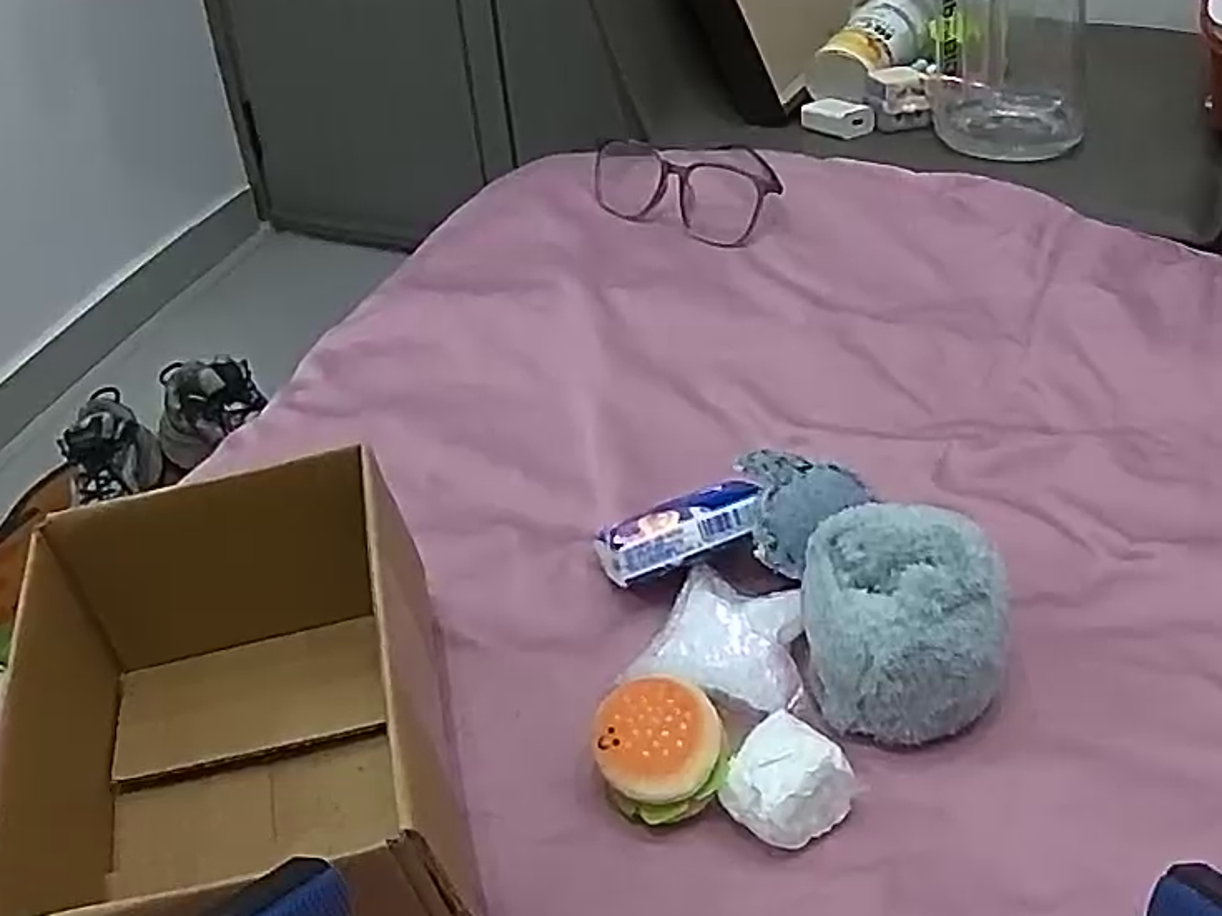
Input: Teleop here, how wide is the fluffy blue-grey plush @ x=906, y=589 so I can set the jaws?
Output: It measures about 74 millimeters.
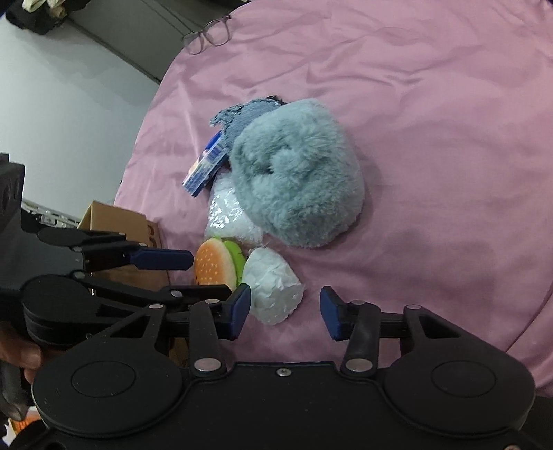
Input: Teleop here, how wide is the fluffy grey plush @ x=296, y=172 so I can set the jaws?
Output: It measures about 74 millimeters.
